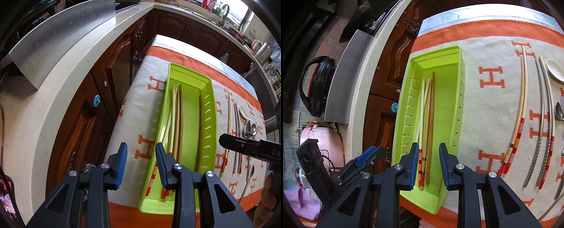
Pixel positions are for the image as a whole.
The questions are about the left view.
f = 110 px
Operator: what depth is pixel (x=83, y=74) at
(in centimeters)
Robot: About 15.9 cm from the camera.
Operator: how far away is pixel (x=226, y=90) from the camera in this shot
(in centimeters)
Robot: Maybe 27.9 cm.
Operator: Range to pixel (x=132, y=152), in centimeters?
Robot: The camera is 18.7 cm from pixel (x=132, y=152).
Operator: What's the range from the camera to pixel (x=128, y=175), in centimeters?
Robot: It's roughly 17.2 cm from the lens.
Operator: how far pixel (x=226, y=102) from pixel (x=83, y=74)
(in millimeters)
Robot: approx 383 mm
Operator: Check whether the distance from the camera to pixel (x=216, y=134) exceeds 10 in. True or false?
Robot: False.
